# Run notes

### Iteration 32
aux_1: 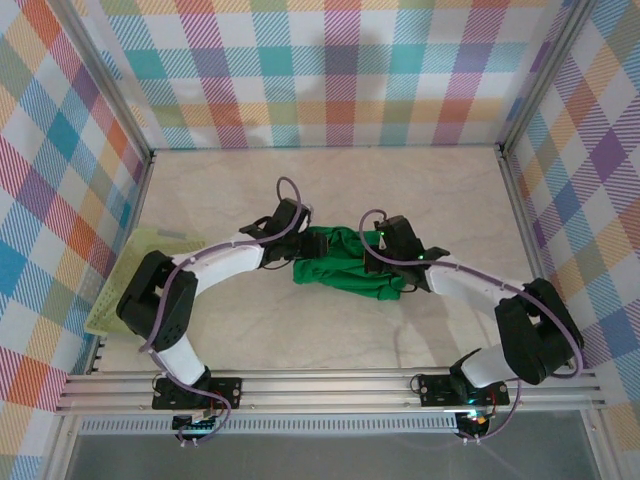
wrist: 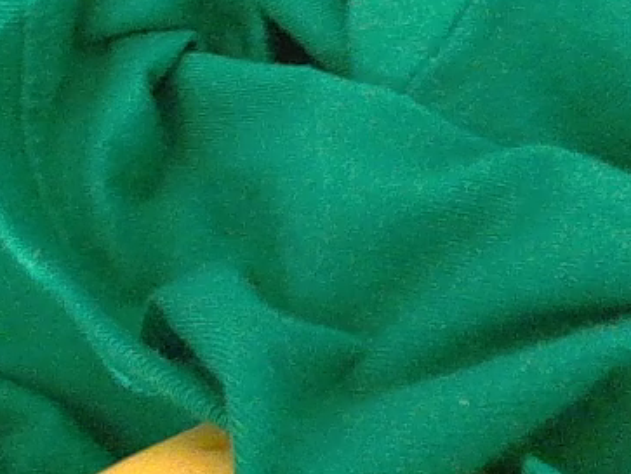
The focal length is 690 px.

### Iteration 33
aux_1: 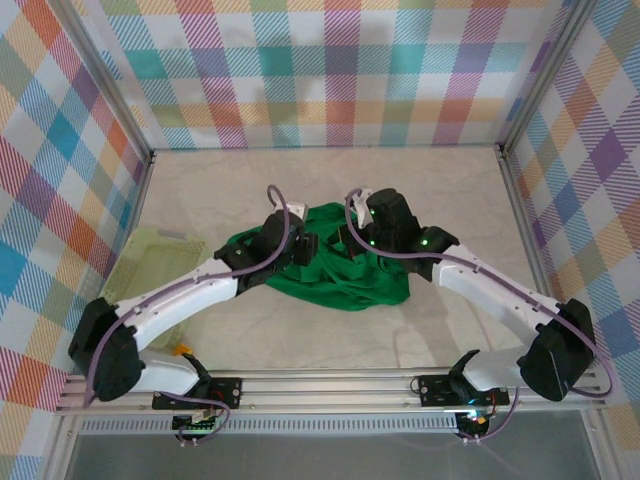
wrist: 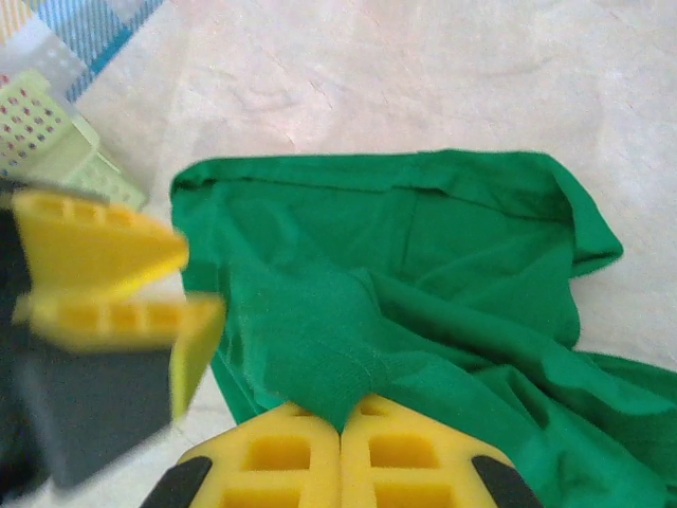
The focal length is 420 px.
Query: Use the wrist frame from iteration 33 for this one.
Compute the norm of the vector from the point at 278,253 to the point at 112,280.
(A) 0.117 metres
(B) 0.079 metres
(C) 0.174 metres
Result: (C)
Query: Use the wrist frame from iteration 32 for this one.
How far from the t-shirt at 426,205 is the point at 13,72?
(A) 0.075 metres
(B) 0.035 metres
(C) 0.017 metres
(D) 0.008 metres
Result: (A)
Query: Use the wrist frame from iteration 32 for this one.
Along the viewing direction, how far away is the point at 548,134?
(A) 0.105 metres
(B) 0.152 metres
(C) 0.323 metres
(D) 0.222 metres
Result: (A)
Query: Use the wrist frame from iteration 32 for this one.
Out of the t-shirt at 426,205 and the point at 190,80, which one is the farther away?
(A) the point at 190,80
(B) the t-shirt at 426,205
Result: (A)
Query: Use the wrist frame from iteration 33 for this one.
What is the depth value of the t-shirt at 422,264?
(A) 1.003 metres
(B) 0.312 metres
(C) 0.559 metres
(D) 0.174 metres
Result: (B)
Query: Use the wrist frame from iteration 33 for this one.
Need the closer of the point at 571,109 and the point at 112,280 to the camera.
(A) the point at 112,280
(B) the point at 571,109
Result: (A)
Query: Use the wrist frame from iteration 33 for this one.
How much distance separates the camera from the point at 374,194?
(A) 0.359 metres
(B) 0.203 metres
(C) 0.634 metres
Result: (A)
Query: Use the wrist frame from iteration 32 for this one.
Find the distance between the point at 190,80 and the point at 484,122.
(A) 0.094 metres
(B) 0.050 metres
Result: (B)
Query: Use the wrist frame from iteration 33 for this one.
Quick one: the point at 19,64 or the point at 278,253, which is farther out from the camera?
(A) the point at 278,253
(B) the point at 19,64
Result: (B)
